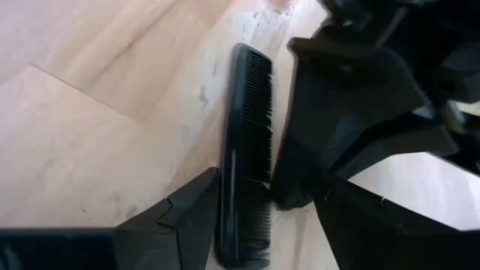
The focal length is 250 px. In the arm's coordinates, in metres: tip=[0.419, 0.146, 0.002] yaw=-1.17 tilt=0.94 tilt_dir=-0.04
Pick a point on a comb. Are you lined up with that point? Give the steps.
Comb: at (244, 165)
Going straight down, the gripper lands at: (260, 181)
Offset right in the image ≈ -0.009 m
Offset up in the image ≈ 0.006 m
Image right, in the arm's axes = (cos(yaw), sin(yaw)) = (cos(-1.17), sin(-1.17)) = (0.390, -0.921)
Image up, in the arm's axes = (-sin(yaw), cos(yaw)) = (0.921, 0.390)
Move = offset right · image right + offset up · image up = -0.009 · (0.390, -0.921) + 0.006 · (0.921, 0.390) = (0.002, 0.011) m
Goal = tip + move = (0.419, 0.146) + (0.002, 0.011) = (0.421, 0.157) m
Length of the move = √(0.002² + 0.011²) = 0.011 m
Lined up (within 0.02 m)? 0.011 < 0.02, so yes
